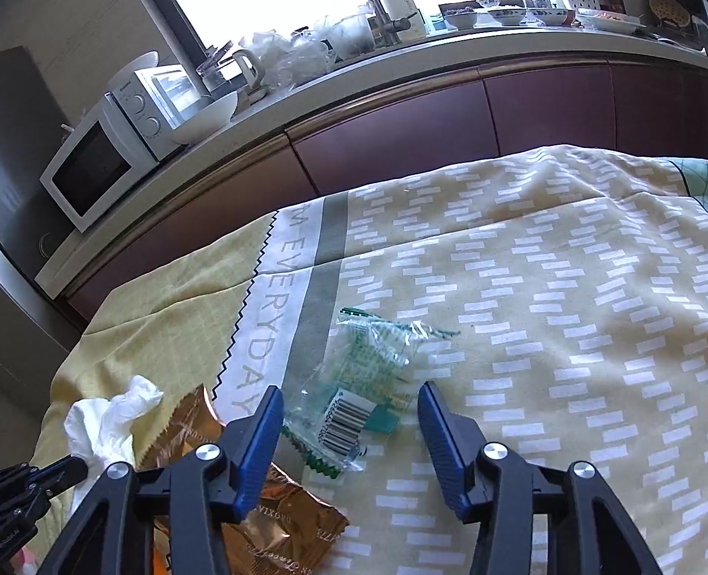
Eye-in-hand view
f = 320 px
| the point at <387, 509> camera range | 3.8 inches |
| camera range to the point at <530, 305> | 5.1 inches |
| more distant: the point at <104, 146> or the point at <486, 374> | The point at <104, 146> |
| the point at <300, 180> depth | 20.1 inches |
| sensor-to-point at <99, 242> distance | 20.0 inches |
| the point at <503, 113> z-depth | 17.8 inches |
